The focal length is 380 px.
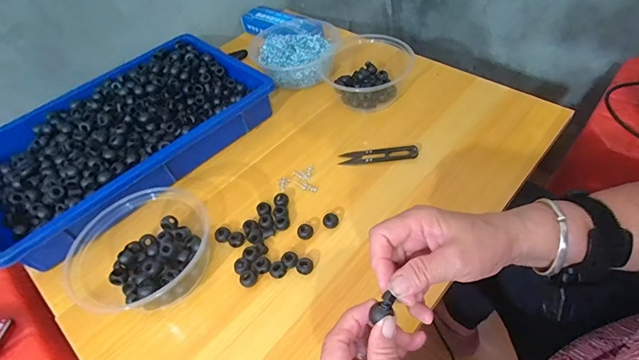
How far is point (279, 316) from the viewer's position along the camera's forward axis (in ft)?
1.243

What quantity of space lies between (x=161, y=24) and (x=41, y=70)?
18.5 cm

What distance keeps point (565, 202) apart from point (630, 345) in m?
0.108

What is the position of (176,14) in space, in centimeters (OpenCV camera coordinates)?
(-23.6, -27.7, 66.7)

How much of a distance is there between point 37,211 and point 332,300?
1.191 ft

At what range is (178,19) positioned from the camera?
26.48 inches

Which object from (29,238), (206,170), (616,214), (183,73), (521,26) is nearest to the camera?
(616,214)

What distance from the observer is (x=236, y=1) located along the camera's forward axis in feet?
2.399

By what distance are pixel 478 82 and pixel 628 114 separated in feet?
0.745

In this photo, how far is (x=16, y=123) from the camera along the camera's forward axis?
581 millimetres

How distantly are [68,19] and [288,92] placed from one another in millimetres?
317

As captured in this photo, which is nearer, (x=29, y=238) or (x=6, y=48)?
(x=29, y=238)

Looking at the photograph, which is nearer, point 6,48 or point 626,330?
point 626,330

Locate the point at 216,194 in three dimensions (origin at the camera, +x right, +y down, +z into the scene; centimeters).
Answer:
(-12.7, 1.8, 49.4)

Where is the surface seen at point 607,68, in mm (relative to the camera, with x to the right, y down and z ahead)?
(620, -241, 750)

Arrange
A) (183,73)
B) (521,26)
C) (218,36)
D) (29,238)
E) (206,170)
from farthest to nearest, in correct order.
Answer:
(521,26) > (218,36) > (183,73) > (206,170) > (29,238)

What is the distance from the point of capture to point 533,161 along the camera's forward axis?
17.80 inches

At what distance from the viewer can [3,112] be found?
57.6 centimetres

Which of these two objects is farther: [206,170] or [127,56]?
[127,56]

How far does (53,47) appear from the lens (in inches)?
22.80

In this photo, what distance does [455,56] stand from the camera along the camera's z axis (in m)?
1.009

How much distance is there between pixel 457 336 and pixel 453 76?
0.518 meters

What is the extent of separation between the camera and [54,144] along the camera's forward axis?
0.534 meters
